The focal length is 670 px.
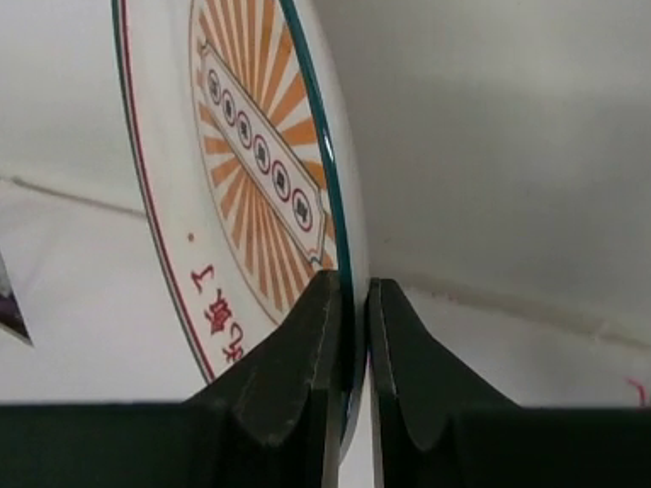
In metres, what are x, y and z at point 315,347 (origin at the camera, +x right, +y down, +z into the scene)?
(-0.001, 0.015, 0.100)

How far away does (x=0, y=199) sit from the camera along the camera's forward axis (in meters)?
0.428

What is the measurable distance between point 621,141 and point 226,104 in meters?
0.113

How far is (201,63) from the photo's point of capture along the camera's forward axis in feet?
0.682

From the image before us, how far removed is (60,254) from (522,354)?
0.294m

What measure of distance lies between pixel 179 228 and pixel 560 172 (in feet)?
0.452

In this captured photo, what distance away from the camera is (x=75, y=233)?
388mm

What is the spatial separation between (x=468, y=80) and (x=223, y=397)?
0.142 metres

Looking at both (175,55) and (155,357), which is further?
(155,357)

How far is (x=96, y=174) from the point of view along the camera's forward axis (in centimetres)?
35.3

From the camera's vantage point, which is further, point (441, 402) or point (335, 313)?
point (335, 313)

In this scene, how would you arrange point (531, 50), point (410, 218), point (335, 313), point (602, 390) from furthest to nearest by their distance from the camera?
point (410, 218) > point (602, 390) > point (531, 50) > point (335, 313)

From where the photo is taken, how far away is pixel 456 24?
0.620 ft

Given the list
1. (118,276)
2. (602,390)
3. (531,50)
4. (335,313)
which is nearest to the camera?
(335,313)

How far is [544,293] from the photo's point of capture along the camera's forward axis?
8.22 inches

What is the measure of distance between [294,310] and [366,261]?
21mm

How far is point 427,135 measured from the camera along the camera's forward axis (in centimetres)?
21.1

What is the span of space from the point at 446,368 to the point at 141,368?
34.0 centimetres

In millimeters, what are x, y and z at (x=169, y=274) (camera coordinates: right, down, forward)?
(-60, 11, 262)

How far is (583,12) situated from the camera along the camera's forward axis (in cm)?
16.5

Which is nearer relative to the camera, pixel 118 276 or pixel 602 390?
pixel 602 390

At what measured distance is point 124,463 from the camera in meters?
0.034

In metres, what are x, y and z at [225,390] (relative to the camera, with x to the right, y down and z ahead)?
(-0.012, 0.018, 0.085)
